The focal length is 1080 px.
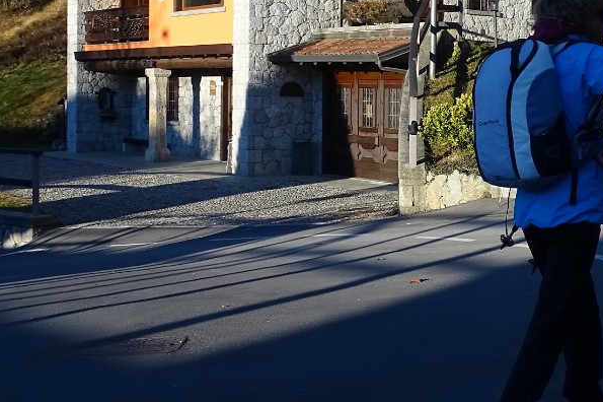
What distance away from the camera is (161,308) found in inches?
305

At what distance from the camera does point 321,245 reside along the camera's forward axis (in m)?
10.9

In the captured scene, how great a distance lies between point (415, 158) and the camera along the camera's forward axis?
14.7 m

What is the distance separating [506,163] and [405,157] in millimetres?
11100

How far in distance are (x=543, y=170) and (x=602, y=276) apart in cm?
419

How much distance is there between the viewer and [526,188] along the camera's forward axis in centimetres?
382

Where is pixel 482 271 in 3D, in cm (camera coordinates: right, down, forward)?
(141, 55, 838)

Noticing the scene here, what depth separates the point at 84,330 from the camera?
23.4ft

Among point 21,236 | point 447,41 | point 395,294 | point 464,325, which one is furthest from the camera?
point 447,41

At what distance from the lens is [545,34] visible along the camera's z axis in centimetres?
381

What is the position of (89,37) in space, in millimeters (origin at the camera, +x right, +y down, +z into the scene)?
(-5179, -4073, 27384)

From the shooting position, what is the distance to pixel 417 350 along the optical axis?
598 cm

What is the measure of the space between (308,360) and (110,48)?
21.5 m

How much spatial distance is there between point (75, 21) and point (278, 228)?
16809 mm

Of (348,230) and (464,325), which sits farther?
(348,230)

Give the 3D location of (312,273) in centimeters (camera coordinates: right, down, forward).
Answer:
(10, 58, 894)

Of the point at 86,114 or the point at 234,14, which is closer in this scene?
the point at 234,14

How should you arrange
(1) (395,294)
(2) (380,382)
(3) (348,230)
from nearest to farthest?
(2) (380,382)
(1) (395,294)
(3) (348,230)

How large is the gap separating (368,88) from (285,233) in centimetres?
915

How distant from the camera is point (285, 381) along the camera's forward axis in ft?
18.2

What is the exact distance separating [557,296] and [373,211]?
11570 mm

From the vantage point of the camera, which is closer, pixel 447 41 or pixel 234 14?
pixel 447 41

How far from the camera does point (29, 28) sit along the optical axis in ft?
127
